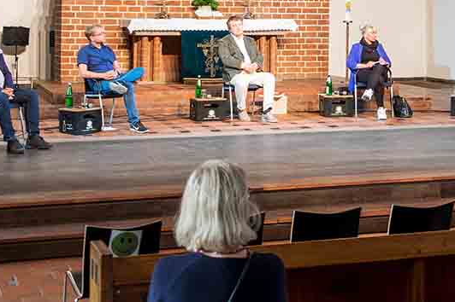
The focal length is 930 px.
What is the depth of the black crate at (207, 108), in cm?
924.2
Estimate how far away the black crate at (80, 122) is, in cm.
820.3
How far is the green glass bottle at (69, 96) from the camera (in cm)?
856.2
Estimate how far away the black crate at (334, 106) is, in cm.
980.5
